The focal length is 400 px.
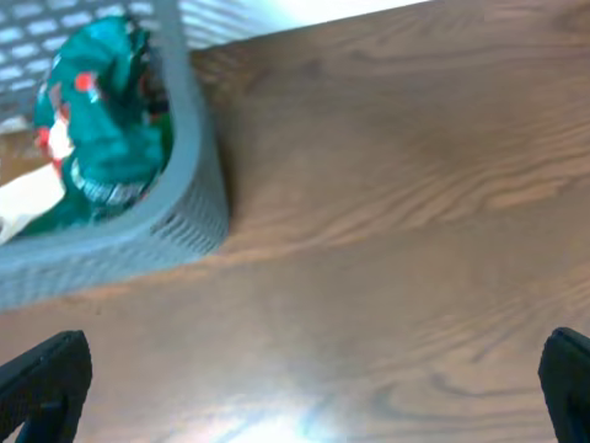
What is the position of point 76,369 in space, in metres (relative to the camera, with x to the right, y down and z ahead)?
(-0.049, 0.033, 0.093)

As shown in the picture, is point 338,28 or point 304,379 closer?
point 304,379

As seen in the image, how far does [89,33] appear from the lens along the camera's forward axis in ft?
1.450

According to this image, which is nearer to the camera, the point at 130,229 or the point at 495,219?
the point at 130,229

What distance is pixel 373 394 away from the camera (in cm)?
47.0

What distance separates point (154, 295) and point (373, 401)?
0.308 meters

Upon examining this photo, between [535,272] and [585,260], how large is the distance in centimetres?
6.7

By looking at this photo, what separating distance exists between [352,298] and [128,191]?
0.286 m

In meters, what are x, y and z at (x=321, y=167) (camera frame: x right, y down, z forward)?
(0.038, -0.075, 0.557)

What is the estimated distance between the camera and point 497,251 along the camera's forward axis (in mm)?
495

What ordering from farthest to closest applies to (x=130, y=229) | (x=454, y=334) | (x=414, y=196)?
1. (x=414, y=196)
2. (x=454, y=334)
3. (x=130, y=229)

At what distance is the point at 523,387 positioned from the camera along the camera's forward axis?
450mm

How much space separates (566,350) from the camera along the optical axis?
0.080 meters

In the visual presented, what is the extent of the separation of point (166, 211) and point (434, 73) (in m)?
0.474

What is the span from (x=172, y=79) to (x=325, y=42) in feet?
1.292

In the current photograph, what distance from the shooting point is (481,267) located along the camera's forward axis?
19.40 inches

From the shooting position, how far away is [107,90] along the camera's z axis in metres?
0.425

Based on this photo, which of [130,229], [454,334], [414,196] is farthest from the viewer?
[414,196]

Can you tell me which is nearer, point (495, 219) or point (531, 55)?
point (495, 219)

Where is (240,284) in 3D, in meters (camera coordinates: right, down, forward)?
(-0.070, 0.082, 0.527)

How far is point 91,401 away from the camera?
1.676 ft

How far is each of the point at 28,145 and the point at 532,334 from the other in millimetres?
624

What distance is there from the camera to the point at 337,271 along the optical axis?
515 mm
